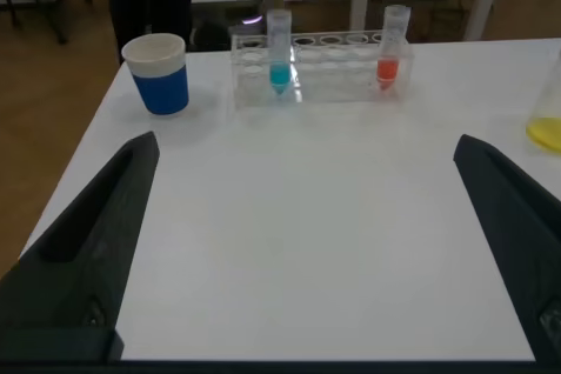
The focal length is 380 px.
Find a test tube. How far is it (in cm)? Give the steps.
Position in the image: (396, 15)
Edges: (381, 86), (399, 5)
Span in pixels = sqrt((399 - 381)**2 + (86 - 5)**2) = 83 px
True span ~ 10.5 cm
Distance from the camera = focal length * true span / span in pixels = 380 * 10.5 / 83 = 48.1 cm
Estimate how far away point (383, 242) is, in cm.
36.4
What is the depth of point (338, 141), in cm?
47.4
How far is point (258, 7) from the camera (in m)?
2.102
